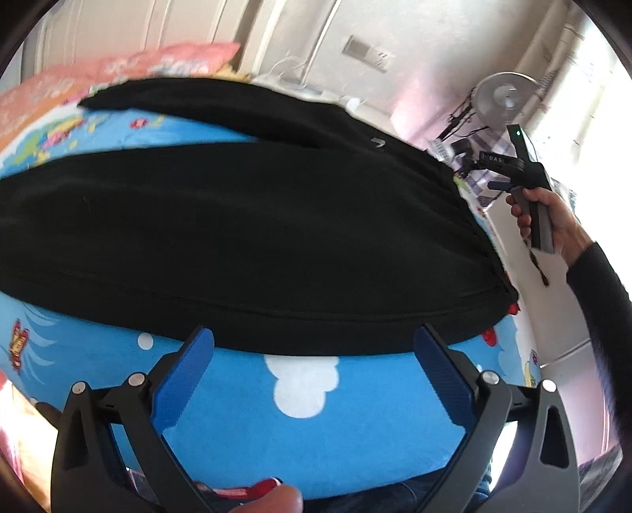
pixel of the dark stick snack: Not in view.
sensor-to-point at (301, 301) distance: 7.3 inches.
the blue cartoon sheet near (308, 410)–the point at (351, 233) distance: 6.4 inches.
lens-to-point at (486, 195) distance: 20.6 inches.
